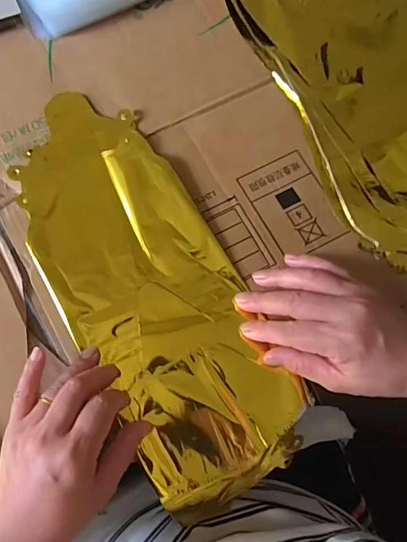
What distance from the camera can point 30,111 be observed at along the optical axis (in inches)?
15.92

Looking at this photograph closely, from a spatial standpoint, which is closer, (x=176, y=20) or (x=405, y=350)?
(x=405, y=350)

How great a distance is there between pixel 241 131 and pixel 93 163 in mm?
142

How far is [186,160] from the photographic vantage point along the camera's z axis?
0.400 meters

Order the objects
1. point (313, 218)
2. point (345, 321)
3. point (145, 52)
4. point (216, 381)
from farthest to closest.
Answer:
point (145, 52), point (313, 218), point (216, 381), point (345, 321)

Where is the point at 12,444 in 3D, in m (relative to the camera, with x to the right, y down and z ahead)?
(-0.130, 0.118, 0.267)

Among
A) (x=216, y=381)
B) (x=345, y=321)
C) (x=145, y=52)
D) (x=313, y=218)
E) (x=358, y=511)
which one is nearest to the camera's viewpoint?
(x=345, y=321)

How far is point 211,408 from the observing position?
0.337 metres

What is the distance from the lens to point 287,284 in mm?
351

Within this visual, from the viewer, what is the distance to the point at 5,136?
39.2 centimetres

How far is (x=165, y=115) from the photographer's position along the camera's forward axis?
42.0cm

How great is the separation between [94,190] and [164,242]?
0.079m

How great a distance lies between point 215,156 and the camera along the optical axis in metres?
0.407

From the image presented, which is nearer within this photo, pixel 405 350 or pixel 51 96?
pixel 405 350

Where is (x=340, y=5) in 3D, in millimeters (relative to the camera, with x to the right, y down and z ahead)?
(132, -262, 471)

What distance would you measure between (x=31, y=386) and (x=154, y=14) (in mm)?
392

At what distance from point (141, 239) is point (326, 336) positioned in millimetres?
169

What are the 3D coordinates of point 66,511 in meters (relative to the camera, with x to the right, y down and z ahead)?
(-0.089, 0.157, 0.255)

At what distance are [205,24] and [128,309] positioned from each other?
12.19 inches

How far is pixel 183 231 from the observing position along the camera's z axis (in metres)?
0.374

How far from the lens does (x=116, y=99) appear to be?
419 millimetres

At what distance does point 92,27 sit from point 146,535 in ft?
1.684

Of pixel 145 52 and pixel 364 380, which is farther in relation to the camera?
pixel 145 52
